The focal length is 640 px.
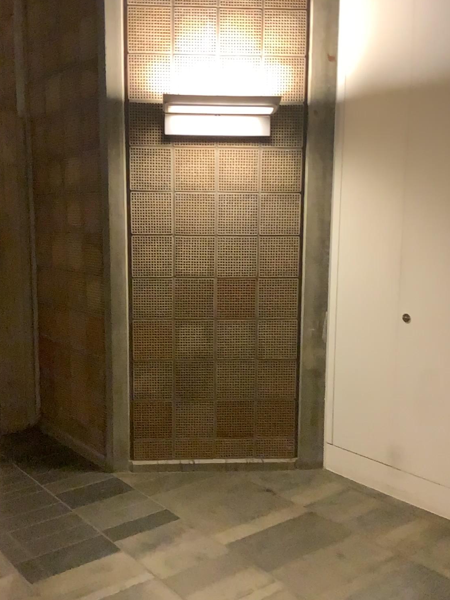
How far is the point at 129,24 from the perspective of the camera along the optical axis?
3.59m

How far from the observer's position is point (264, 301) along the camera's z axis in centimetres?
387

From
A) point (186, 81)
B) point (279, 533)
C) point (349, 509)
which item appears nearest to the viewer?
point (279, 533)

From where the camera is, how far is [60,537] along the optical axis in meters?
3.05

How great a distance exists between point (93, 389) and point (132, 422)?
0.36 m

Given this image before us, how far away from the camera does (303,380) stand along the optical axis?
393cm

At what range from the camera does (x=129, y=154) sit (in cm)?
369

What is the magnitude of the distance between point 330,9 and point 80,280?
7.23ft

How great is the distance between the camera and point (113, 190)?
3692mm

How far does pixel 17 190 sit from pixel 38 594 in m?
2.82

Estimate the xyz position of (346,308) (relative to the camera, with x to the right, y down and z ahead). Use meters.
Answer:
(0.71, 0.05, 3.79)

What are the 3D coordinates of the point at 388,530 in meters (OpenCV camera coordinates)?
(0.81, 1.14, 3.17)

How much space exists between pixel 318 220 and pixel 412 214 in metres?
0.60

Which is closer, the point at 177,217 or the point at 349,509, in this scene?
the point at 349,509

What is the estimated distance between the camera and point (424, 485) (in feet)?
11.3

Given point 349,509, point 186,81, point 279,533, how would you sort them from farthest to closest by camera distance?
point 186,81 → point 349,509 → point 279,533

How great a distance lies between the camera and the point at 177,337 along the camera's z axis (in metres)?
3.86

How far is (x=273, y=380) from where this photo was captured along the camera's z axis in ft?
12.9

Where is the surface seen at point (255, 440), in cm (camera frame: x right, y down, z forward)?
(19, 88, 399)

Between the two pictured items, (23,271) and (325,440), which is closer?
(325,440)

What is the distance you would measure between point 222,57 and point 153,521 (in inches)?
101

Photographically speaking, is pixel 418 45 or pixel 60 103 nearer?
pixel 418 45

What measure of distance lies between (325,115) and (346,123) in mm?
139
